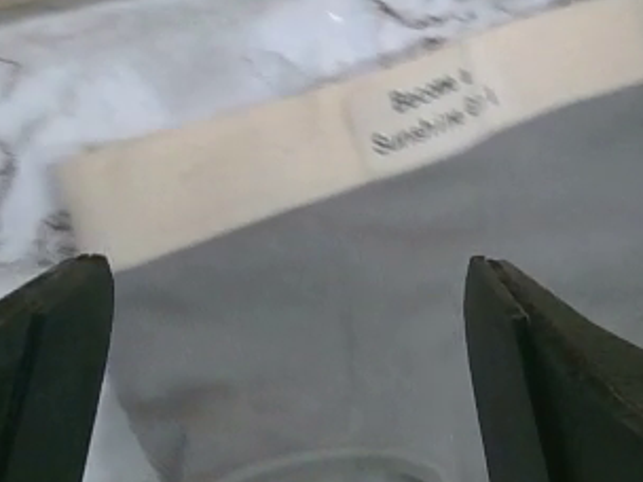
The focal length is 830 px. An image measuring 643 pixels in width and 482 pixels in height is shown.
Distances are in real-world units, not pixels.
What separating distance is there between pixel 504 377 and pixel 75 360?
6.5 cm

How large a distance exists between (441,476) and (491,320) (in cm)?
18.9

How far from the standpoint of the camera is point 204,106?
260 millimetres

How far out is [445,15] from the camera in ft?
0.941

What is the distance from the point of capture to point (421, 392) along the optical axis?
29.9 cm

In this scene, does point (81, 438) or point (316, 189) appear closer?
point (81, 438)

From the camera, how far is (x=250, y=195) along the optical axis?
26.9 cm

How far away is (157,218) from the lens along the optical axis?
0.848 feet

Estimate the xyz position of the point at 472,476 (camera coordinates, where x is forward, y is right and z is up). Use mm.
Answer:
(311, 55, -86)

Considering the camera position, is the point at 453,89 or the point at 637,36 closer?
the point at 453,89

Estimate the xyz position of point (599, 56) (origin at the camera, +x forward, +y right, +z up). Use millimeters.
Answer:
(312, 107, 71)

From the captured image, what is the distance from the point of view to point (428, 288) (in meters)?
0.296

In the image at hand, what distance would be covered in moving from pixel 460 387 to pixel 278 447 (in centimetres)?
7.0

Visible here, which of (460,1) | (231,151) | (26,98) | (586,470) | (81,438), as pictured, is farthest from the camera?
(460,1)

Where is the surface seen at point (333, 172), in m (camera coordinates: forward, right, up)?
(0.278, 0.004, 0.023)

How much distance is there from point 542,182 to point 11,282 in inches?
7.40

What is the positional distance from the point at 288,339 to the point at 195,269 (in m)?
0.040

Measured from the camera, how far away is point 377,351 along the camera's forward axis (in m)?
0.291

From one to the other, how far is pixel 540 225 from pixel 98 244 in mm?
160

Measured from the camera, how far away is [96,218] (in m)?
0.252

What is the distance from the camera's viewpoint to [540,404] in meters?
0.104

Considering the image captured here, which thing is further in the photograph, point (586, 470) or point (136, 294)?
point (136, 294)

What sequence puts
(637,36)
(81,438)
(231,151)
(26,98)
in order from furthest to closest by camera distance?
(637,36)
(231,151)
(26,98)
(81,438)
